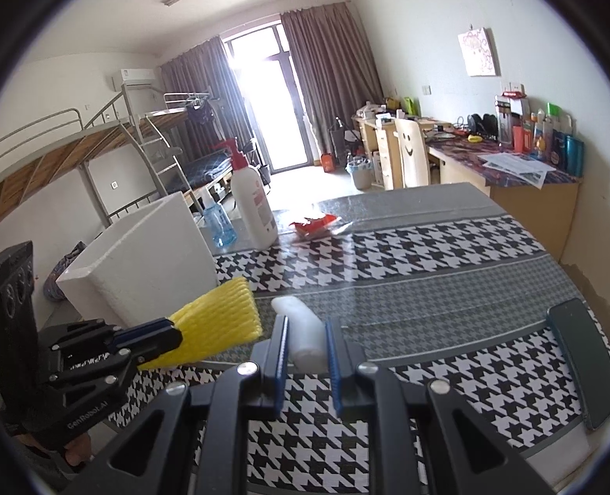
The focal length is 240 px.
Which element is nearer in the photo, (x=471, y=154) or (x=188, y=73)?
(x=471, y=154)

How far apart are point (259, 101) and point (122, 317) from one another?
3.98 meters

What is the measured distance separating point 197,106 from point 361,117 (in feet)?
6.72

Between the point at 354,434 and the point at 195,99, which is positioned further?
the point at 195,99

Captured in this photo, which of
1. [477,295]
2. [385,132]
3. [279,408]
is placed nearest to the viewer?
[279,408]

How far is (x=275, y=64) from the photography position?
2942mm

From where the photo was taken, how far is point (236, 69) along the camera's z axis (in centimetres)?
297.0

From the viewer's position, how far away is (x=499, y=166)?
515mm

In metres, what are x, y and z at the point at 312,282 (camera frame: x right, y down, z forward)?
(0.010, 0.047, 0.317)

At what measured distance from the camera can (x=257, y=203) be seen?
0.38 metres

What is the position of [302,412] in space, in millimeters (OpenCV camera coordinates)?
(-2, 143, 173)

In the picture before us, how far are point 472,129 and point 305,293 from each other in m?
1.21

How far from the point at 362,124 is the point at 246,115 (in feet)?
6.32

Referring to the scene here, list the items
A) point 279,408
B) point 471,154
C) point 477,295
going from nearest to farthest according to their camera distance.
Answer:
point 279,408
point 477,295
point 471,154

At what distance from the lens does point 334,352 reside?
0.09m

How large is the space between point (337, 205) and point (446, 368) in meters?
0.39

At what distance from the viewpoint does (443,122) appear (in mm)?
1468

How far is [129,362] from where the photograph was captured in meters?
0.11

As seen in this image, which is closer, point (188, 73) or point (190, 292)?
point (190, 292)

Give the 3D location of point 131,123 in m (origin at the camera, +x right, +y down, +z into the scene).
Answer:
(-1.473, -1.091, 1.428)

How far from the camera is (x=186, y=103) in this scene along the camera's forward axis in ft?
7.59

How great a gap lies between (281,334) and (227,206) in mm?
3250

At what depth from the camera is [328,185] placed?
9.393 feet
